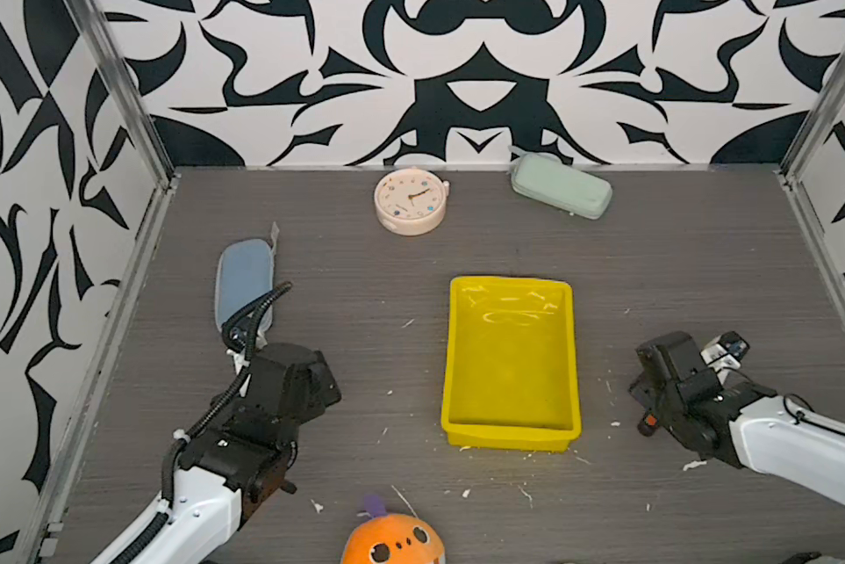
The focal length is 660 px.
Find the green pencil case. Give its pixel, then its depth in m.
(584, 193), 1.167 m
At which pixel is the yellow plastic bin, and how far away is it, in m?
(512, 381), 0.974 m
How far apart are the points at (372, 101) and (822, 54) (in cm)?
75.7
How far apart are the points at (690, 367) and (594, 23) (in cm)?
59.2
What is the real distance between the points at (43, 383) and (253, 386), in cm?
46.9
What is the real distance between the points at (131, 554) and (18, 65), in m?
0.697
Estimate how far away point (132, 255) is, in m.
1.183
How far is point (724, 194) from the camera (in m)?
1.240
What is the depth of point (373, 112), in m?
1.187
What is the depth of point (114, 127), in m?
1.126
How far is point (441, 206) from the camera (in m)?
1.148
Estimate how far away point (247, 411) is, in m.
0.652
